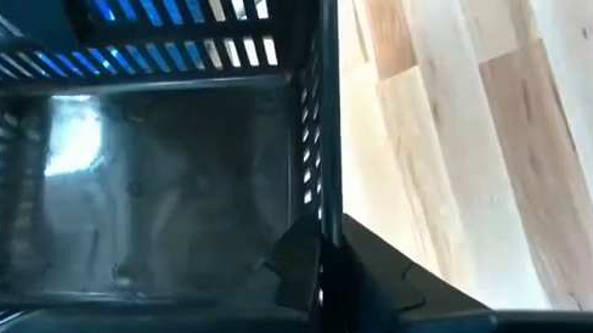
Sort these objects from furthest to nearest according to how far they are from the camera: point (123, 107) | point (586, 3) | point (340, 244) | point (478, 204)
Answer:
point (478, 204) > point (586, 3) > point (123, 107) > point (340, 244)

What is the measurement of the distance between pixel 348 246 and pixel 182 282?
120 millimetres

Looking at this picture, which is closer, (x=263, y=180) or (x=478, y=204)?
(x=263, y=180)

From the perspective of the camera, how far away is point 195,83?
0.639 feet

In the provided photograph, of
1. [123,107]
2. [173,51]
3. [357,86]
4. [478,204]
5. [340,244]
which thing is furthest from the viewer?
[357,86]

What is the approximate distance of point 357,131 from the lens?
380 mm

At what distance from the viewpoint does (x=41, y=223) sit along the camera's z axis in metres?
0.192

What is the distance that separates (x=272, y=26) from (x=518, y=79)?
8.23 inches

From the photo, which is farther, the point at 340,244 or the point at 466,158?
the point at 466,158

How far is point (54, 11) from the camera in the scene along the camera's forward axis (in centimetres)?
14.4

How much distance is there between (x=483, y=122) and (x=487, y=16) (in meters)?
0.078

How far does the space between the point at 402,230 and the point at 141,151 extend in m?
0.244

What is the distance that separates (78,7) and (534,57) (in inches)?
10.91

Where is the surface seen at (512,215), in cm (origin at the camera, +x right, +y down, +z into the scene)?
(15.9, 3.6, 28.8)

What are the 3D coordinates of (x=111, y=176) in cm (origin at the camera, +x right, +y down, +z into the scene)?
(-9.1, 0.5, 19.3)

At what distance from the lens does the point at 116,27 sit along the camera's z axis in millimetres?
156

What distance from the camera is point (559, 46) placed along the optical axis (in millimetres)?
260

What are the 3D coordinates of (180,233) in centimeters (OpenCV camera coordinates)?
(-5.4, 3.1, 18.3)

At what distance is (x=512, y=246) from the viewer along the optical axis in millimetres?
290

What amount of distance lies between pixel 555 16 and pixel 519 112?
0.066 meters

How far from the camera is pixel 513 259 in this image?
0.951ft

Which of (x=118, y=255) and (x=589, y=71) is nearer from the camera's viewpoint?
(x=118, y=255)

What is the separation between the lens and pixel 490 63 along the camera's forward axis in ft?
0.955
